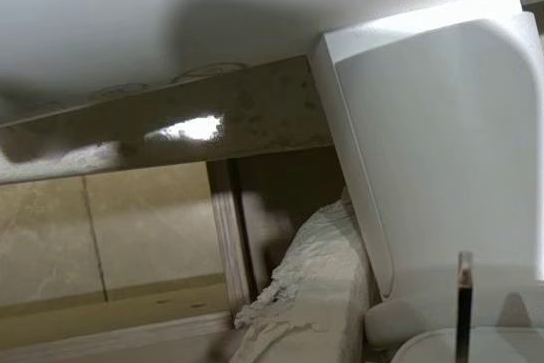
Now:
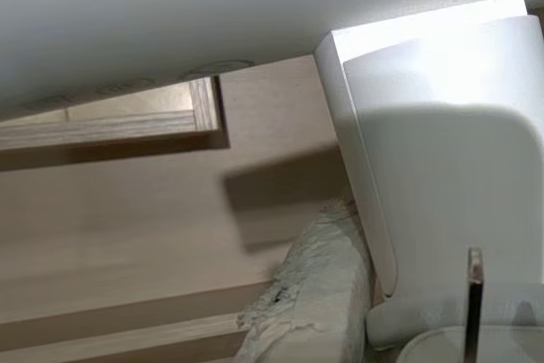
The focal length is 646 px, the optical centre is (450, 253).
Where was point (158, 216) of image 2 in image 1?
out of view
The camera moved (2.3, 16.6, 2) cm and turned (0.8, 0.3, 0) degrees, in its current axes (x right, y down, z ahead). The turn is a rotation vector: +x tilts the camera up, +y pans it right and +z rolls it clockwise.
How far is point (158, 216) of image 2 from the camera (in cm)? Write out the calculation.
In image 1: out of view, so can't triangulate
Depth by eye ≈ 63.0 cm
